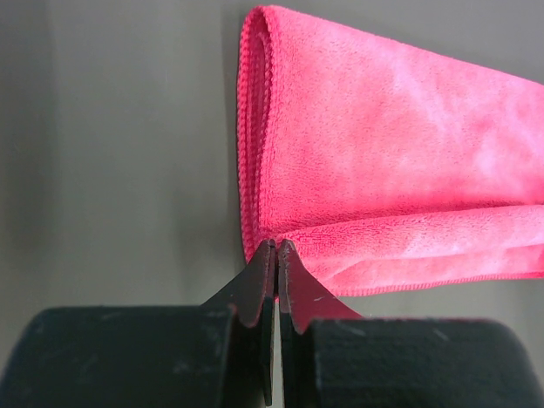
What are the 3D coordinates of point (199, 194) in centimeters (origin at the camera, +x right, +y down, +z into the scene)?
(-3.6, -0.4, 16.7)

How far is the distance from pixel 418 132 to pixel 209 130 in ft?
0.393

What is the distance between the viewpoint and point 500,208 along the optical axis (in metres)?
0.216

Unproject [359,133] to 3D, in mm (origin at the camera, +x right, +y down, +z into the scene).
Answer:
(47, -37, 181)

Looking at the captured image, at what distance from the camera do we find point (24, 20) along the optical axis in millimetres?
133

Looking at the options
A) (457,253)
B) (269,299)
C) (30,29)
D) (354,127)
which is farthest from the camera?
(457,253)

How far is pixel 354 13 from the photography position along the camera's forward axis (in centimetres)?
20.4

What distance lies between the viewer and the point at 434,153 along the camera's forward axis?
0.205 meters

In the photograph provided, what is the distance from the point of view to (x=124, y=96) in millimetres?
150

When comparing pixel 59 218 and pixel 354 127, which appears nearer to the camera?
pixel 59 218

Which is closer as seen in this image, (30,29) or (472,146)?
(30,29)

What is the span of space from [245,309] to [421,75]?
0.594 feet

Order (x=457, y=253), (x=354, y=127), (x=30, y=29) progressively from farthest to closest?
1. (x=457, y=253)
2. (x=354, y=127)
3. (x=30, y=29)

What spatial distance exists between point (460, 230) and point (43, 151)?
0.705 ft

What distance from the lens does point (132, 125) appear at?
0.152 metres

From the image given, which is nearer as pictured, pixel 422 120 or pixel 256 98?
pixel 256 98

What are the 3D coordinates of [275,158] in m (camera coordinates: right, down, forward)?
(0.001, -0.022, 0.163)

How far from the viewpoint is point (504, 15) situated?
270 mm

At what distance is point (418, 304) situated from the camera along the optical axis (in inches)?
9.52

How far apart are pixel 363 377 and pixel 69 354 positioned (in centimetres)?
2.7

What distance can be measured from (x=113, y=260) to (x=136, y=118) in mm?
64

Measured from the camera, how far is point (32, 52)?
0.134 metres

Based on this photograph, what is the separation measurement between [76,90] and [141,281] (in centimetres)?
8.7
